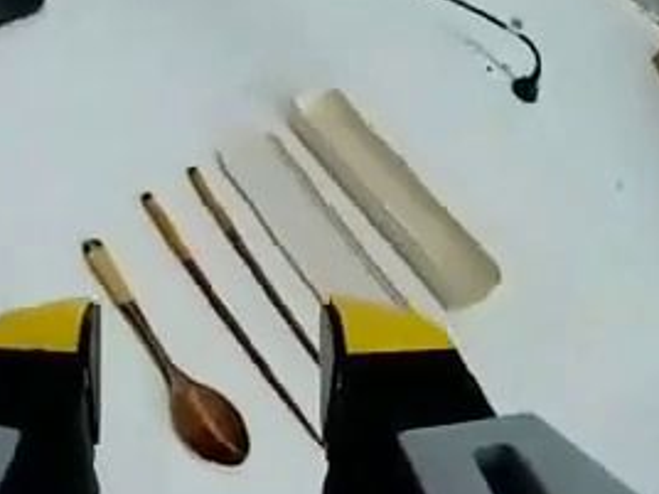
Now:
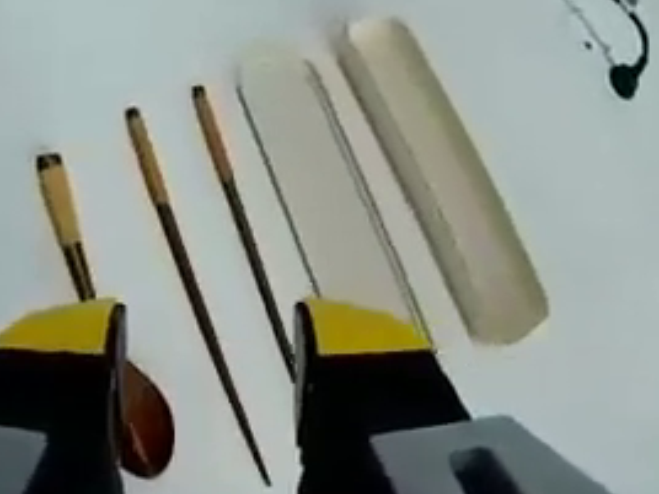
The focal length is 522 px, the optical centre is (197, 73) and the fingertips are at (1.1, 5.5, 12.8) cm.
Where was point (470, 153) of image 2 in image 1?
[410, 177]
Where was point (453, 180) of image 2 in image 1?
[401, 198]
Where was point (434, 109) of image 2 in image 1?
[373, 151]
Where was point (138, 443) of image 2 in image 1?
[222, 438]
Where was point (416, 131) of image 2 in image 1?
[364, 169]
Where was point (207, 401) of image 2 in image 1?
[265, 402]
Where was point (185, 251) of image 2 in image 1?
[214, 291]
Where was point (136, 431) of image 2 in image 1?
[218, 429]
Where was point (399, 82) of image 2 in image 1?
[343, 135]
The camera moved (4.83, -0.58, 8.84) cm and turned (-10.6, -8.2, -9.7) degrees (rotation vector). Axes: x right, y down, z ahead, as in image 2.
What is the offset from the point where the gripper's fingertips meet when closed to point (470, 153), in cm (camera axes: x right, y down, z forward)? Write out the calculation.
Same point in image 1: (410, 177)
Lens distortion: too large to triangulate
Depth ≈ 30.6 cm
Right of the camera ≈ 17.9 cm
Down from the camera ≈ 5.3 cm
Offset = (right, down, depth) − fingertips = (17.9, 5.3, 30.6) − (1.1, 5.5, 12.8) = (16.8, -0.2, 17.8) cm
Would closing now pinch that exact spot? no
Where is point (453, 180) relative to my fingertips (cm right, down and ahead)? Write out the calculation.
Same point in image 1: (401, 198)
Lens distortion: too large to triangulate
Depth ≈ 30.2 cm
Right of the camera ≈ 16.4 cm
Down from the camera ≈ 6.9 cm
Offset = (right, down, depth) − fingertips = (16.4, 6.9, 30.2) − (1.1, 5.5, 12.8) = (15.3, 1.4, 17.4) cm
Would closing now pinch that exact spot? no
